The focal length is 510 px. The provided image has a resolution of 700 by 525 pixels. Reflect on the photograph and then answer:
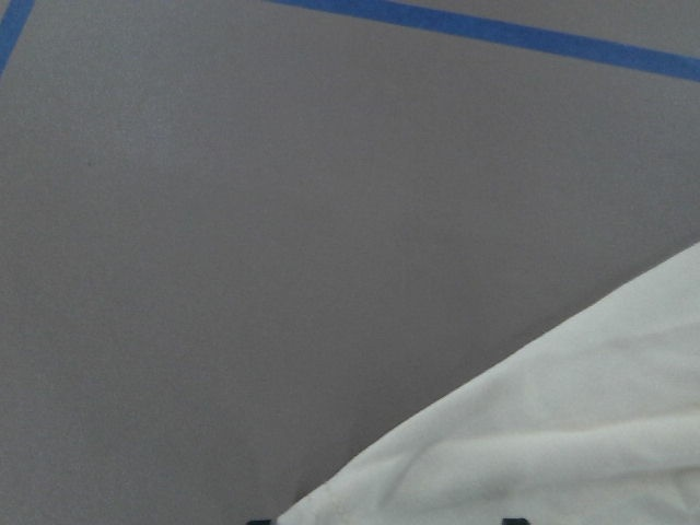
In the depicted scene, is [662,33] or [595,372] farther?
[662,33]

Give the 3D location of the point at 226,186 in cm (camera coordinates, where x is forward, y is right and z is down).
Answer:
(18.5, -4.5, -2.9)

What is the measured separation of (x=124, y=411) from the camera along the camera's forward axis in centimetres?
16.7

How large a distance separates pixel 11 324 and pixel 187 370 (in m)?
0.065

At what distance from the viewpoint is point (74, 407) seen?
6.62 inches

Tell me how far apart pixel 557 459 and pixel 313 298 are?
0.092m

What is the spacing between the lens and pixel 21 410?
169 millimetres

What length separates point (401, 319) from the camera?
171 millimetres

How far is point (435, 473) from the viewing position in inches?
6.14

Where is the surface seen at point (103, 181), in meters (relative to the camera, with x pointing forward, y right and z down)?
(0.187, -0.091, -0.031)

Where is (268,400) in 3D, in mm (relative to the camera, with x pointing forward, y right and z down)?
(167, -27, 44)

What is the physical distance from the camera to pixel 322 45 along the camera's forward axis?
7.76 inches

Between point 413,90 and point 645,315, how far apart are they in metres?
0.112

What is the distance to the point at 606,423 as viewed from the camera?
157mm

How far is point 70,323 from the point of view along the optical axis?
17.5 centimetres

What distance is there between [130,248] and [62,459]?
7.3 cm

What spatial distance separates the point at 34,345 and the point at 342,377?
4.18 inches

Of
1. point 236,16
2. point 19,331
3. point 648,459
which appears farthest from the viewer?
point 236,16

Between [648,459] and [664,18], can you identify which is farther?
[664,18]

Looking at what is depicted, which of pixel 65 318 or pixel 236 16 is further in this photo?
pixel 236 16

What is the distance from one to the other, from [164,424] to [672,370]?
0.535ft

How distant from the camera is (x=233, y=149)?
7.41 inches

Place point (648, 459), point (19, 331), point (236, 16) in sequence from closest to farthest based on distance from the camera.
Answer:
point (648, 459), point (19, 331), point (236, 16)
